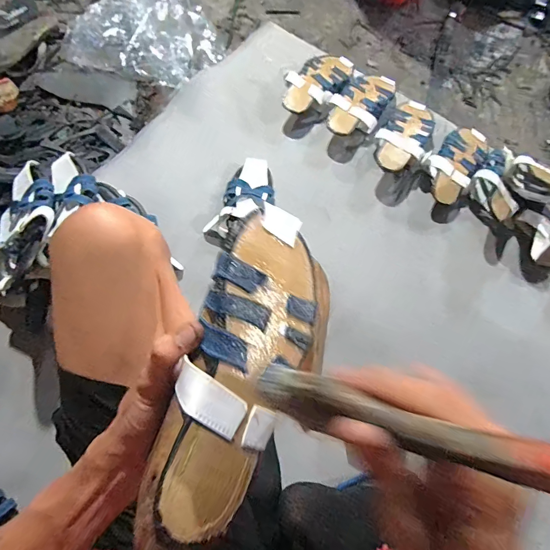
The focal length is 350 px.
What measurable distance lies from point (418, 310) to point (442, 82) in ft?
1.864

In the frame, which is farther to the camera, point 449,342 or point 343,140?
point 343,140

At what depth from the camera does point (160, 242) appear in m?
0.430

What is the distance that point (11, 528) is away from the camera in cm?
28.7

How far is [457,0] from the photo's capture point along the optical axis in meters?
0.932

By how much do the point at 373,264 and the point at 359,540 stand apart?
480mm

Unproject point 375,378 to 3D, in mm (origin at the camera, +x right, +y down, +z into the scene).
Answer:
(50, 51, 176)

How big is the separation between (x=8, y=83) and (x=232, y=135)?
50.3 cm

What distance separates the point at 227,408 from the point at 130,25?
95.0cm

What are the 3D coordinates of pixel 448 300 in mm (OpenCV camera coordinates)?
(351, 52, 715)

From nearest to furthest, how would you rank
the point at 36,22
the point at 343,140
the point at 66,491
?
the point at 66,491 → the point at 343,140 → the point at 36,22

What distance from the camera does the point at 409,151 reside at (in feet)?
2.430

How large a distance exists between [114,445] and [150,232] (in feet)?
0.745

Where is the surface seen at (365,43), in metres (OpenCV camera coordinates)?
(0.231, -0.591, 0.904)

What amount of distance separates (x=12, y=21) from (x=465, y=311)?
127.4 centimetres

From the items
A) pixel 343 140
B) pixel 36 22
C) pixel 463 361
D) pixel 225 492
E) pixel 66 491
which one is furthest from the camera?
pixel 36 22

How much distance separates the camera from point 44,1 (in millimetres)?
916

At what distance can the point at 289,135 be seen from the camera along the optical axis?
79.3cm

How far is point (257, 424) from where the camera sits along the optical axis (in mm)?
248

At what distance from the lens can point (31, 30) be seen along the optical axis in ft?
2.862

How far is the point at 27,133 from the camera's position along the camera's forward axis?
76.0cm

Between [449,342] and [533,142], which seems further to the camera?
[533,142]

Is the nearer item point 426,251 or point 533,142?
point 426,251
